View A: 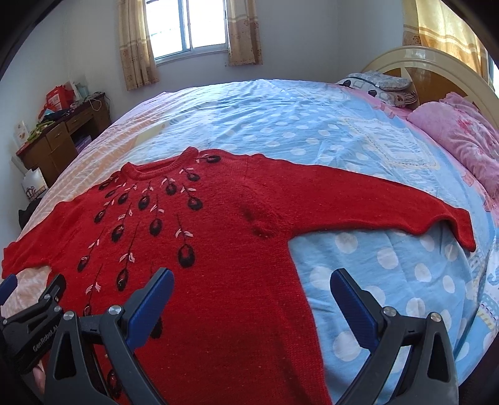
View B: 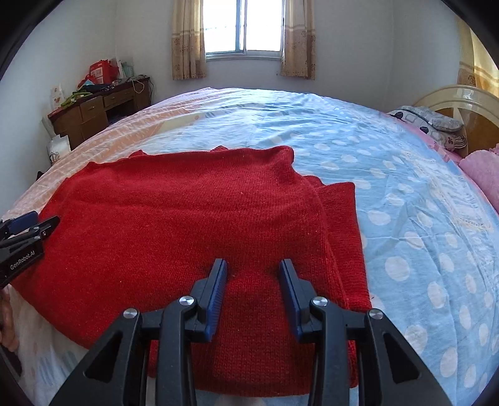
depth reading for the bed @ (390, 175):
25.9 cm.
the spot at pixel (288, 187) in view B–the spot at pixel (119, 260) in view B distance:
16.0 cm.
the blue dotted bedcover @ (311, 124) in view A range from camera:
43.9 cm.
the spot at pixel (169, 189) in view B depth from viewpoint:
18.6 cm.
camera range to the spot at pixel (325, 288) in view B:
9.9 cm.
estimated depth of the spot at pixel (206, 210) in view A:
24.0 cm.
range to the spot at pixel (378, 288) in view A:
15.6 cm.
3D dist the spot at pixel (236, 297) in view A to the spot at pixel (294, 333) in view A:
5.9 cm.
